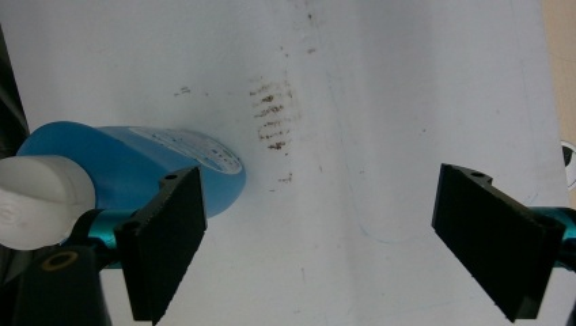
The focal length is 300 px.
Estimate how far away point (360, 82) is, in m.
0.279
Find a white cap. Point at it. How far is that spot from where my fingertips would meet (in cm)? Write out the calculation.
Where the fingertips would meet: pixel (311, 179), depth ≈ 11.2 cm
White cap: pixel (46, 186), depth ≈ 10.9 cm
Forward = object depth - fingertip depth = 10.9 - 11.2 = -0.3 cm
Right of the fingertips ≈ -9.8 cm
Down from the fingertips ≈ 0.2 cm
Distance = √(forward² + right² + down²) = √((-0.3)² + (-9.8)² + 0.2²) = 9.8 cm
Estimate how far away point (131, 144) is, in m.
0.140
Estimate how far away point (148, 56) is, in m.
0.284
